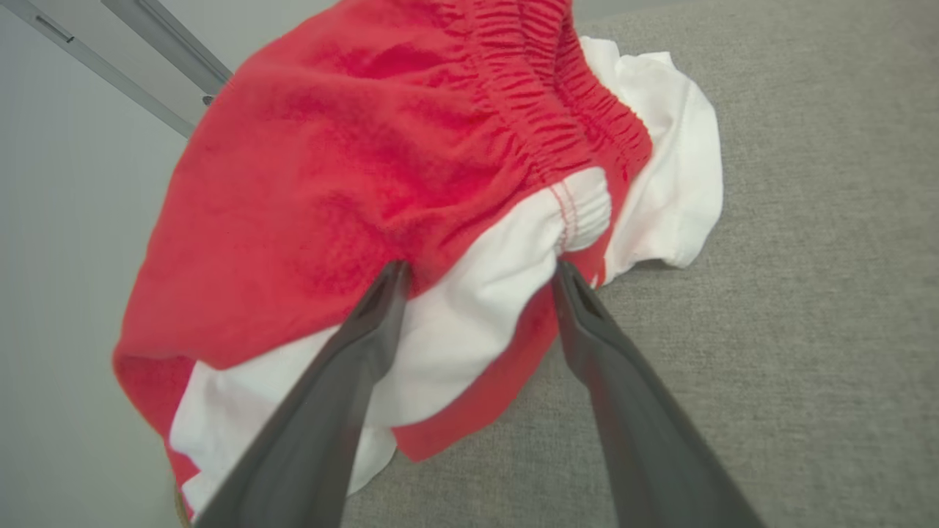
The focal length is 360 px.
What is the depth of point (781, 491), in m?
0.097
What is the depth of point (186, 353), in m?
0.099
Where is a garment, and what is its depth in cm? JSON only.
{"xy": [365, 161], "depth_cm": 9.9}
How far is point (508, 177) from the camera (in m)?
0.091
